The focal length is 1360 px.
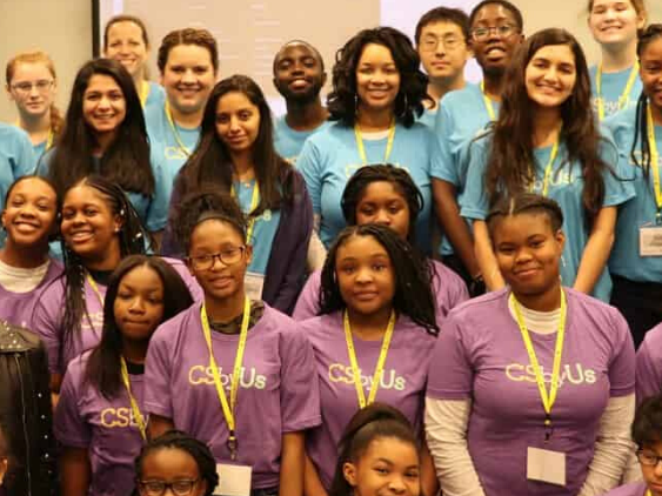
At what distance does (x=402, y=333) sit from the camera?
378cm

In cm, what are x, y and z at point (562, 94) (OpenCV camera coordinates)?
(73, -48, 432)

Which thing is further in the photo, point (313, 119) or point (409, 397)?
point (313, 119)

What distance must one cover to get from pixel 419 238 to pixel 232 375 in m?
1.23

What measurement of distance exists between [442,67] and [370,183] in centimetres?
137

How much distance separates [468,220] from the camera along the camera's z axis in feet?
15.1

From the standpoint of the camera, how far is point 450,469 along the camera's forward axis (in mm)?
3596

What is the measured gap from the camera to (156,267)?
3.89 meters

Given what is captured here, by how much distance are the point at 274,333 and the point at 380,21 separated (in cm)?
432

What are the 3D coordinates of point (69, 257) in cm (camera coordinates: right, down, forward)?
(-81, 3, 420)

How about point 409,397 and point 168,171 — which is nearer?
point 409,397

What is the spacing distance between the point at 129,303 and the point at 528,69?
4.88 feet

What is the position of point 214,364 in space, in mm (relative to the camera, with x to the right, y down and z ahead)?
(-314, 316, 3667)

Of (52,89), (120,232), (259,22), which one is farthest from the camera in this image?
(259,22)

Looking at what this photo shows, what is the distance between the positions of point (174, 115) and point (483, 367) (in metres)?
2.11

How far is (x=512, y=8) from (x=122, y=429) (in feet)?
8.00

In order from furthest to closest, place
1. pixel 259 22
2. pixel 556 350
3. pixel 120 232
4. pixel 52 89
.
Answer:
pixel 259 22 → pixel 52 89 → pixel 120 232 → pixel 556 350

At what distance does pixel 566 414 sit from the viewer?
3.55 m

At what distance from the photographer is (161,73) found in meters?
5.51

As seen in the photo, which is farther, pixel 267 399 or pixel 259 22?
pixel 259 22

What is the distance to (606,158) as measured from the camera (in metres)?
4.37

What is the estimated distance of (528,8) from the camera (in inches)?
304

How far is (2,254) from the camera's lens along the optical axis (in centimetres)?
428
